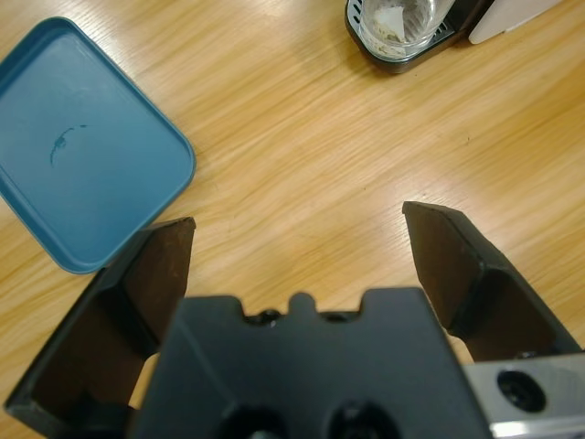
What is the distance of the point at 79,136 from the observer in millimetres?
265

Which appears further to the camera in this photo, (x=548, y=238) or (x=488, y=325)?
(x=548, y=238)

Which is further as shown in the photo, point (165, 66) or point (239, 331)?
point (165, 66)

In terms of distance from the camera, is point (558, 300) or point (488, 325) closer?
point (488, 325)

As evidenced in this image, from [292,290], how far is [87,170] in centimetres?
23.3

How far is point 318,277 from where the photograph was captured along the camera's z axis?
25.3 centimetres

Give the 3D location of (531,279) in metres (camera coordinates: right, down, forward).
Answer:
(0.213, 0.039, 0.246)

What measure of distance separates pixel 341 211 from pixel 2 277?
1.137ft

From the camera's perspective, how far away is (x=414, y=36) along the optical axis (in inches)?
8.32

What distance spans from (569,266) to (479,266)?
266 mm

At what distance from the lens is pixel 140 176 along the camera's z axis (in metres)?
0.262

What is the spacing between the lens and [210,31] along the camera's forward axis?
26.6cm

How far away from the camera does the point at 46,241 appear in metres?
0.259

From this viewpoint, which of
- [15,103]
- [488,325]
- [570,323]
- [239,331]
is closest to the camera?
[239,331]

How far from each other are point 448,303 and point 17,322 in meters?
0.378

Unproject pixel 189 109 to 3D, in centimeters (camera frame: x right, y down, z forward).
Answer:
(-10.6, -12.4, 26.4)

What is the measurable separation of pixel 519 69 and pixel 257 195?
0.910ft

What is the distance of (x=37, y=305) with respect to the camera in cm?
26.2

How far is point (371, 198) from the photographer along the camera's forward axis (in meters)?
0.254

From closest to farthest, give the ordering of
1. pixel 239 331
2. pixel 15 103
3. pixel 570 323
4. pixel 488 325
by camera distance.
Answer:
pixel 239 331 < pixel 488 325 < pixel 570 323 < pixel 15 103

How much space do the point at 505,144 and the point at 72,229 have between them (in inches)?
16.55

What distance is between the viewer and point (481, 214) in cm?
24.9

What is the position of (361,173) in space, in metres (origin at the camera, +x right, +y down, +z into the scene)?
(0.059, -0.060, 0.255)
